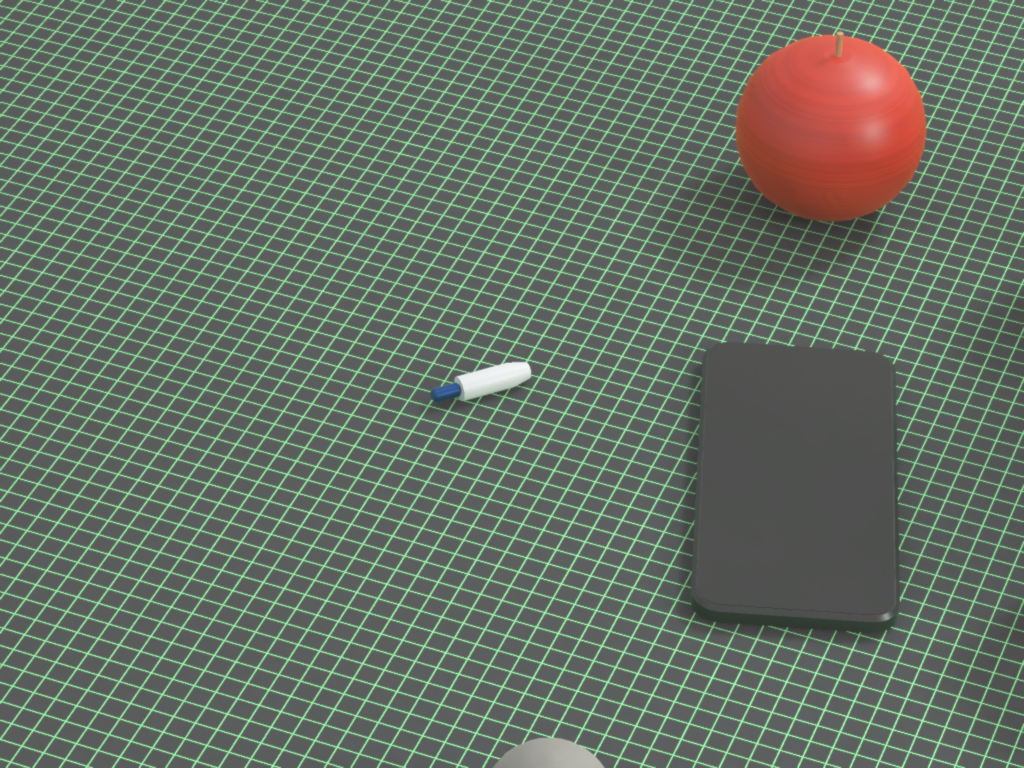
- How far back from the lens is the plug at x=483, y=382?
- Around 1.31m
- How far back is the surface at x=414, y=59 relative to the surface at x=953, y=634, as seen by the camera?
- Around 0.27m
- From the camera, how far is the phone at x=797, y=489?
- Around 1.27m
